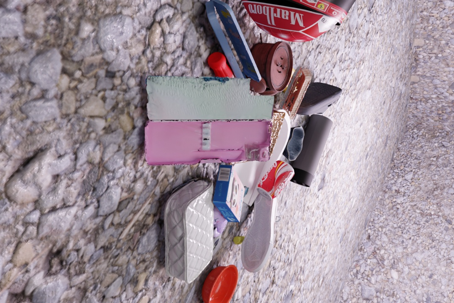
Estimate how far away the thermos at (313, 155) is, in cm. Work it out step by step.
Opposite edges: (323, 115), (297, 184)
Actual size across the line of sight ≈ 24.7 cm
Apparent size = √((323 - 297)² + (184 - 115)²) = 74 px
Focal length ≈ 390 px
Distance = focal length · actual size / apparent size = 390 · 24.7 / 74 = 130.2 cm
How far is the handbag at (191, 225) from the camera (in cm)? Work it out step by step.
Opposite edges: (188, 181), (189, 283)
Actual size across the line of sight ≈ 21.3 cm
Apparent size = √((189 - 188)² + (283 - 181)²) = 102 px
Distance = focal length · actual size / apparent size = 390 · 21.3 / 102 = 81.4 cm
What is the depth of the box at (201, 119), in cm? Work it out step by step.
Opposite edges: (146, 124), (272, 125)
Actual size across the line of sight ≈ 22.6 cm
Apparent size = √((272 - 146)² + (125 - 124)²) = 126 px
Distance = focal length · actual size / apparent size = 390 · 22.6 / 126 = 70.0 cm
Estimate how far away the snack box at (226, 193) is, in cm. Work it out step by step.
Opposite edges: (232, 165), (224, 217)
Actual size across the line of sight ≈ 12.0 cm
Apparent size = √((232 - 224)² + (217 - 165)²) = 53 px
Distance = focal length · actual size / apparent size = 390 · 12.0 / 53 = 88.3 cm
